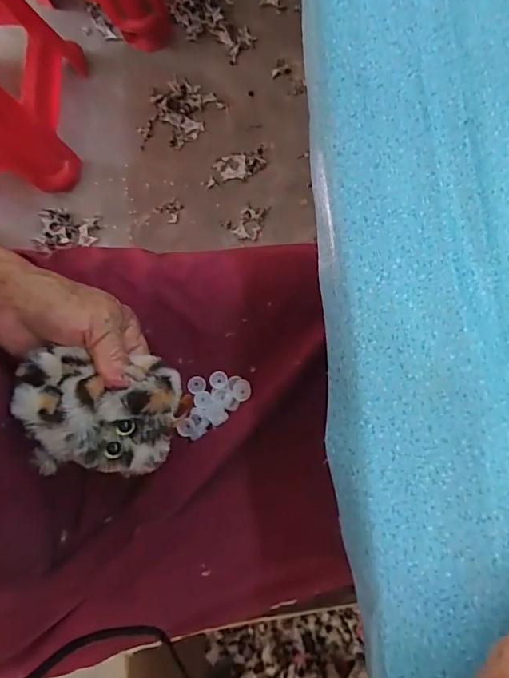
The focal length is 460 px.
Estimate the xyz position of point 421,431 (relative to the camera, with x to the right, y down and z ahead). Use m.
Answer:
(0.099, 0.053, 0.269)

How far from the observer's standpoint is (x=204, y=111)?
1124 millimetres

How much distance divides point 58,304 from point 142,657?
68.4cm

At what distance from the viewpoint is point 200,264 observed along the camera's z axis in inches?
17.90

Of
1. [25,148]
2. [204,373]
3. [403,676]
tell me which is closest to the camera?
[403,676]

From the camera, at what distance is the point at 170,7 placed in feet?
3.717

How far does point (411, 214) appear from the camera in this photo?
0.925 feet

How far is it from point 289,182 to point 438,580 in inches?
37.32

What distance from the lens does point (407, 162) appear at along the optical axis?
28.6 cm

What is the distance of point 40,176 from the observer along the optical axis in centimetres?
110.9

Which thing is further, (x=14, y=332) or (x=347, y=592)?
(x=347, y=592)

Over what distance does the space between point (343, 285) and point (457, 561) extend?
170mm

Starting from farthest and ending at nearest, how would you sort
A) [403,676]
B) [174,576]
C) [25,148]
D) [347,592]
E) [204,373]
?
1. [25,148]
2. [347,592]
3. [204,373]
4. [174,576]
5. [403,676]

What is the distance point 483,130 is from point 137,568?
424 mm

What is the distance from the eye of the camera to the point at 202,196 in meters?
1.104

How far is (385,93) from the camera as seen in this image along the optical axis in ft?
0.961

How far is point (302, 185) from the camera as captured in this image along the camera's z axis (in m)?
1.054

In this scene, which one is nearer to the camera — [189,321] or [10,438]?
[10,438]

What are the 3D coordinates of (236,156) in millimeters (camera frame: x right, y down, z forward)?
(-42, -443, 1090)

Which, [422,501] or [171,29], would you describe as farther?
[171,29]

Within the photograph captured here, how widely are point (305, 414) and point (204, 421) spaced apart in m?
0.105

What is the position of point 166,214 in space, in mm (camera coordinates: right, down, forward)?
(-204, -303, 1115)

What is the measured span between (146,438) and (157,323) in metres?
0.137
